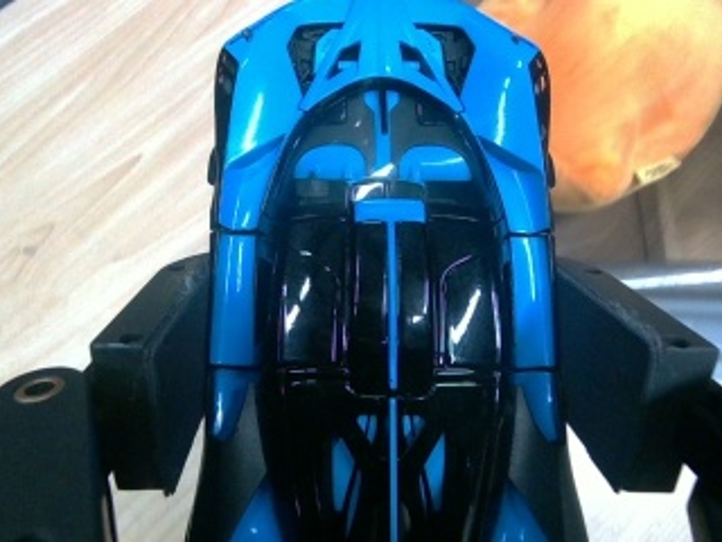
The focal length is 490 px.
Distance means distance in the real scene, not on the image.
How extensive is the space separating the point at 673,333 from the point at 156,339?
0.243 ft

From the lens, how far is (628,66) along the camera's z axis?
0.746 feet

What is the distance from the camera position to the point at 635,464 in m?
0.074

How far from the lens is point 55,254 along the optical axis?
30.1 cm

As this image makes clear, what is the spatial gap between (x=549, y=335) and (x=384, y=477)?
0.036 metres

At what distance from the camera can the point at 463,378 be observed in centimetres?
8.1

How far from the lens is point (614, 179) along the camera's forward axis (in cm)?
23.4

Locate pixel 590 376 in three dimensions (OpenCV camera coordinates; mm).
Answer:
(38, 17, 83)

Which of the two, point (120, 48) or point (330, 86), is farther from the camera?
point (120, 48)

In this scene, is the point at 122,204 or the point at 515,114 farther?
the point at 122,204

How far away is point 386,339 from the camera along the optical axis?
7.9 centimetres

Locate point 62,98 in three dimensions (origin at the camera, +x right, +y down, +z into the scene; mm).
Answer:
(-218, -126, 342)

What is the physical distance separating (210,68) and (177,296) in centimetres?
31.6

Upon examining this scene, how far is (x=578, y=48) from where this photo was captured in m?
0.229

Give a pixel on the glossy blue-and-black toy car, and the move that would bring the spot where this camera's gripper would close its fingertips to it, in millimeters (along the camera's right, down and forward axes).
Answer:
(384, 281), offset (1, -6, -33)

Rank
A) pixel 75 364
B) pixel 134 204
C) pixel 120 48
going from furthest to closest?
pixel 120 48 > pixel 134 204 > pixel 75 364

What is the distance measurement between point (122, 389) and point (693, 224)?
328 millimetres

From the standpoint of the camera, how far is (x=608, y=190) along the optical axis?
23.6 centimetres
